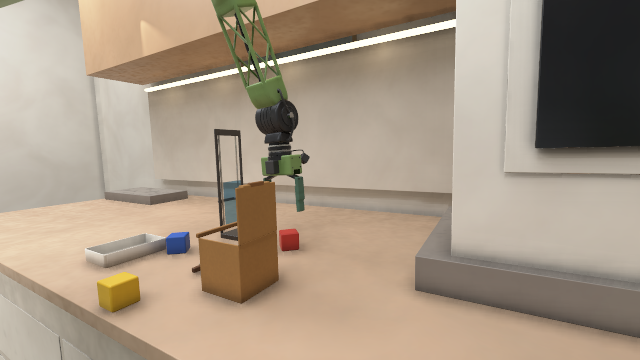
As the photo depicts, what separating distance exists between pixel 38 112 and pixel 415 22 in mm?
2651

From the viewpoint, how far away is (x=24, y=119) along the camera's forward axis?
2093mm

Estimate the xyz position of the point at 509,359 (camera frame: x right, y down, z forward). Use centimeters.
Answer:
(24.6, 23.3, 38.0)

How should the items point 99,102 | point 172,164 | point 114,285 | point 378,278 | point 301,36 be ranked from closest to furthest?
point 114,285, point 378,278, point 301,36, point 172,164, point 99,102

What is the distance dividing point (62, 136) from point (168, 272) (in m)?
2.363

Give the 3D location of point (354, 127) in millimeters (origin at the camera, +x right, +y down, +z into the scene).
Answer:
(149, -227, 1267)

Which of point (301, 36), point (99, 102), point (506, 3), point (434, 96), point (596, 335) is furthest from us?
point (99, 102)

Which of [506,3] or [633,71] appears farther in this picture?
[506,3]

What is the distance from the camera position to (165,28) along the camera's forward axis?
132.8 cm

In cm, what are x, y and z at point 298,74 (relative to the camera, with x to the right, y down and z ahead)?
(-10.1, -49.8, 138.2)

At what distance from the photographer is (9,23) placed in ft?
6.610

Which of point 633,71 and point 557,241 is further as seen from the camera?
point 557,241

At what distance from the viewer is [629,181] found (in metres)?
0.424

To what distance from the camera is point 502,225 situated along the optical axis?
0.509 m

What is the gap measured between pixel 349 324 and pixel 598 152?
45.6cm

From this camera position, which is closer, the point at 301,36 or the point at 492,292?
the point at 492,292

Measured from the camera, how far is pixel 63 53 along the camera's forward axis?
227.2 centimetres

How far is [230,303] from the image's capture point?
0.539 m

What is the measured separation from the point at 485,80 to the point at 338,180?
874mm

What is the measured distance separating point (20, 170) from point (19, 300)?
188.4cm

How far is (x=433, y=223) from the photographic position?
1060mm

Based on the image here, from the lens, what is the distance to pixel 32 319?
0.748m

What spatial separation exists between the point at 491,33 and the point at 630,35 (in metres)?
0.170
